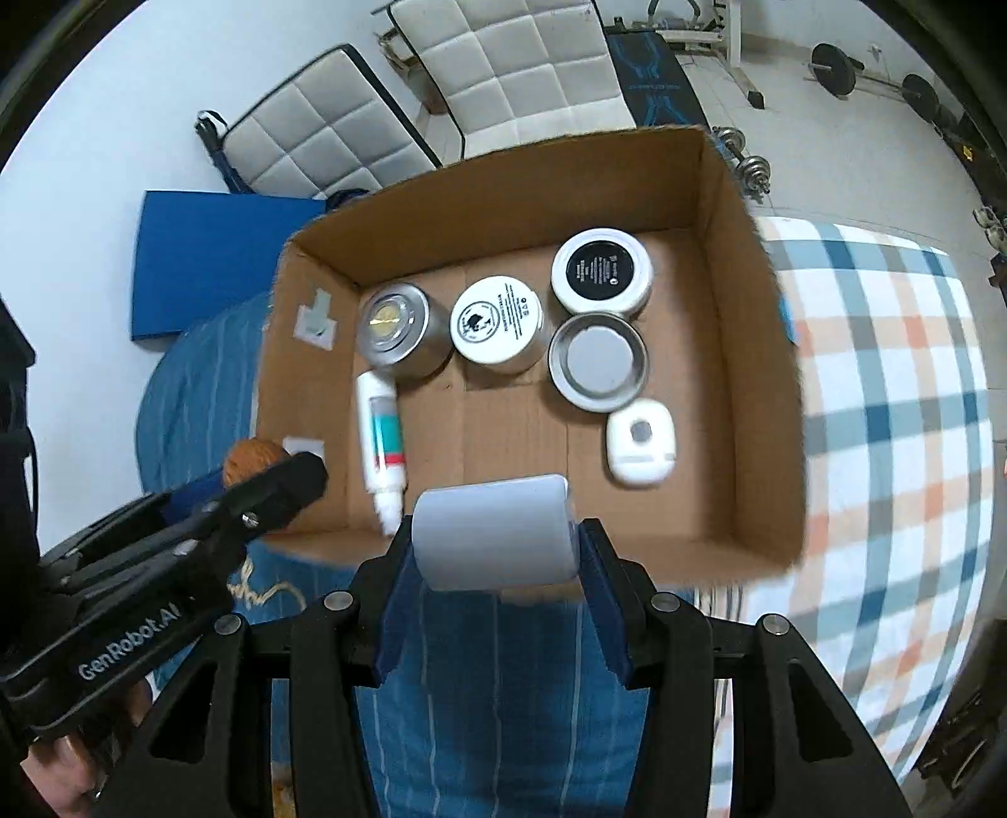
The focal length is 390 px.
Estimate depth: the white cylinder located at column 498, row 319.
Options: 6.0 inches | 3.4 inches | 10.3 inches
10.3 inches
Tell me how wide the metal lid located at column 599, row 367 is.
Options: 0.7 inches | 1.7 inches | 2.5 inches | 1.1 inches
2.5 inches
